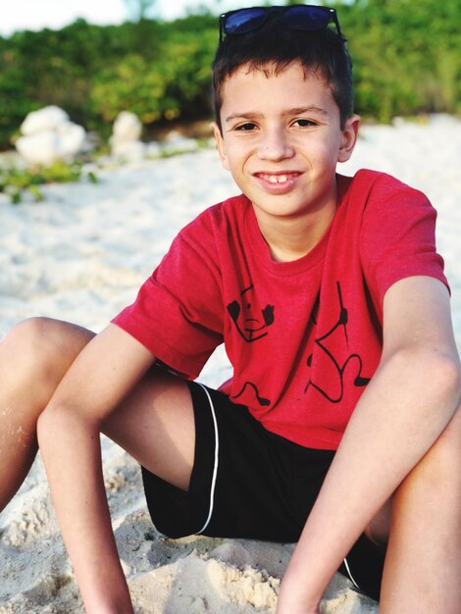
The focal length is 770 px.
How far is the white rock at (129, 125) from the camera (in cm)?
782.8
